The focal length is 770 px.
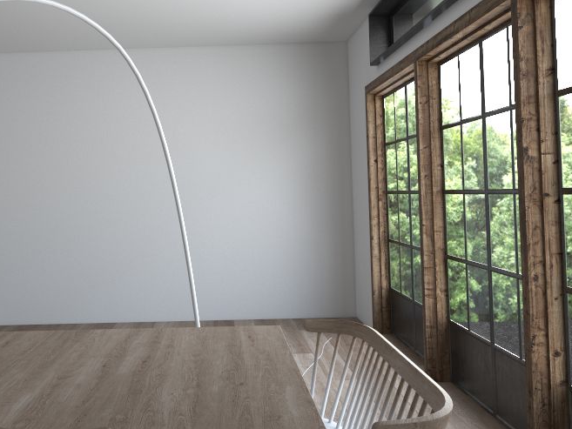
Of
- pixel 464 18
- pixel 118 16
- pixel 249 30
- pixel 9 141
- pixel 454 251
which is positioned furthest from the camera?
pixel 9 141

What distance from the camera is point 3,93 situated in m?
7.72

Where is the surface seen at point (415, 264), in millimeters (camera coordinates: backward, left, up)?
(-6189, -1001, -380)

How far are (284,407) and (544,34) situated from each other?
233 centimetres

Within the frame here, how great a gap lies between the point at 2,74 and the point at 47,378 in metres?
6.15

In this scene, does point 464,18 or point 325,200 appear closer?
point 464,18

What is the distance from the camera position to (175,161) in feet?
25.9

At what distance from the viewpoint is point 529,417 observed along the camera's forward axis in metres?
3.66

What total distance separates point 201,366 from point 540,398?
1817 mm

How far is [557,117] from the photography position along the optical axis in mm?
3552

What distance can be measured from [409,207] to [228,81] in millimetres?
2622

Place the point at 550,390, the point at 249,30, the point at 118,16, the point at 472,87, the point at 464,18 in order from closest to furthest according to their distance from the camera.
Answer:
the point at 550,390 → the point at 464,18 → the point at 472,87 → the point at 118,16 → the point at 249,30

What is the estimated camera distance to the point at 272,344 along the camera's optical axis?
9.34ft

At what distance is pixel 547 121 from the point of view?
3.57 meters

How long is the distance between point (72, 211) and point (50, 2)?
5.39m

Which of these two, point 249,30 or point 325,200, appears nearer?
point 249,30

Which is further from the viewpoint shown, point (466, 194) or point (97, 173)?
point (97, 173)

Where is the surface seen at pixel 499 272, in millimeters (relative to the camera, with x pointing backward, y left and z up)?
(-4372, -1149, -311)

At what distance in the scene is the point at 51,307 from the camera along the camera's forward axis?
7.83 metres

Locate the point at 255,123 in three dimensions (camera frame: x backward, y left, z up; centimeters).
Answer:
(-795, 32, 95)

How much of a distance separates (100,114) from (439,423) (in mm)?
6641

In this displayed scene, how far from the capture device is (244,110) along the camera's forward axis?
7938mm

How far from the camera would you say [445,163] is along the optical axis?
529 cm
